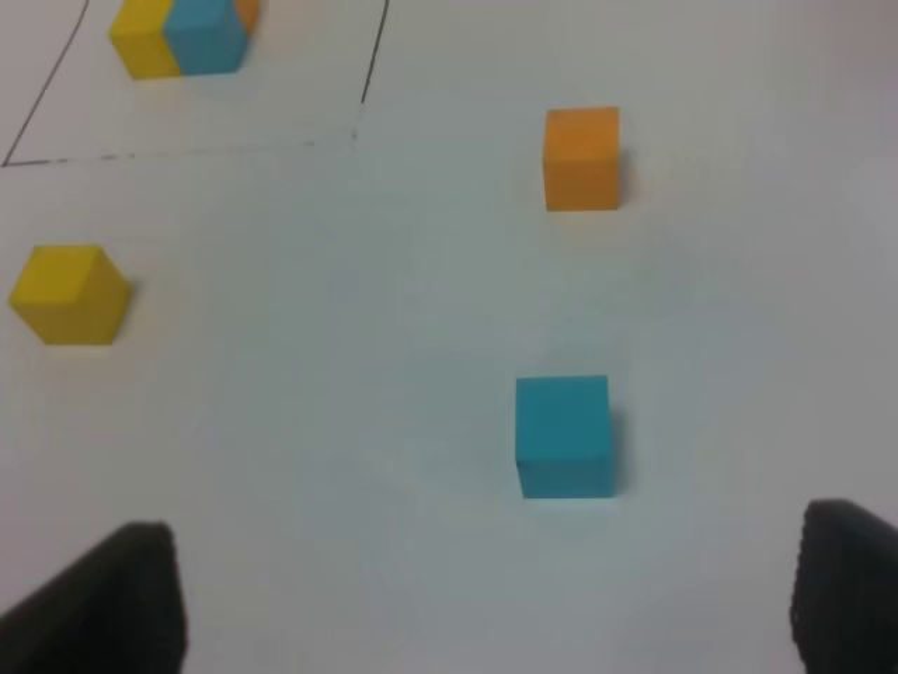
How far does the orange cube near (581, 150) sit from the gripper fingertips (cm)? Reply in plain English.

Approximately 36.9 cm.

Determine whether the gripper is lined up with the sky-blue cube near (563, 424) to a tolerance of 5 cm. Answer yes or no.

No

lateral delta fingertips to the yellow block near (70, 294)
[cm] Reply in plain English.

Best guess: 18.7 cm left.

